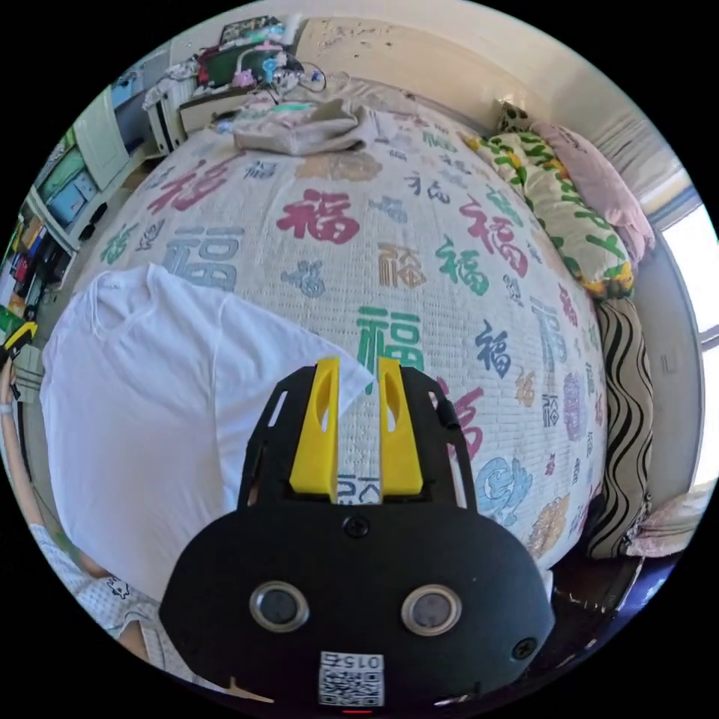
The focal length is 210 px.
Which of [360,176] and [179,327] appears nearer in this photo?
[179,327]

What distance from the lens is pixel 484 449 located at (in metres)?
0.30

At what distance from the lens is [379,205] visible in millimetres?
344

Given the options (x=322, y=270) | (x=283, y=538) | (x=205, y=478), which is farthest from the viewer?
(x=322, y=270)

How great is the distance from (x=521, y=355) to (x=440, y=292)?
8.65 inches

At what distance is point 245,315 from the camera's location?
261 millimetres

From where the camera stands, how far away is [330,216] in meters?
0.32

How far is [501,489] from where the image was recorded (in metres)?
0.30

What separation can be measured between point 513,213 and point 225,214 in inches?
32.87

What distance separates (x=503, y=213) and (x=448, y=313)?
1.708 feet

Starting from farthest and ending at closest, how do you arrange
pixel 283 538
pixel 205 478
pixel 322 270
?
1. pixel 322 270
2. pixel 205 478
3. pixel 283 538

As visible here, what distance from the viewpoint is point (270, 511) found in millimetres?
46

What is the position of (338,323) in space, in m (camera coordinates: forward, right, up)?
(0.283, -0.028, 0.057)

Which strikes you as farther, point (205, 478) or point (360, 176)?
point (360, 176)

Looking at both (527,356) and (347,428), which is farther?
(527,356)

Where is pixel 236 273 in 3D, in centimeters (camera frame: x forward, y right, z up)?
(27.0, -18.8, 13.8)

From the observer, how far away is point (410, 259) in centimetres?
32.6

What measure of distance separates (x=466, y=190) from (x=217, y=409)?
0.78 meters

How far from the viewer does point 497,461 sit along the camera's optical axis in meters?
0.30

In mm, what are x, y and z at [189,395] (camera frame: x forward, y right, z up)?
(223, -225, -40)

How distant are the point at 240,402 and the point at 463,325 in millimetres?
352

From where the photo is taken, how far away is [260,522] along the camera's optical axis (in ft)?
0.14

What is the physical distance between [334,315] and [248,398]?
15.8cm
